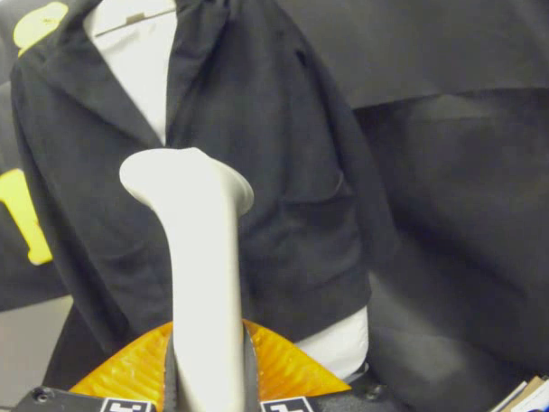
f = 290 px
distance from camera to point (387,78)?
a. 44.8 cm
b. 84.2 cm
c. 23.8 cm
a. 44.8 cm
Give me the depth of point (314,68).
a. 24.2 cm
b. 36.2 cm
b. 36.2 cm
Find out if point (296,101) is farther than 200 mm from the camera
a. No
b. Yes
b. Yes
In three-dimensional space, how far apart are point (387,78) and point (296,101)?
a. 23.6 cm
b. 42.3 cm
a. 23.6 cm
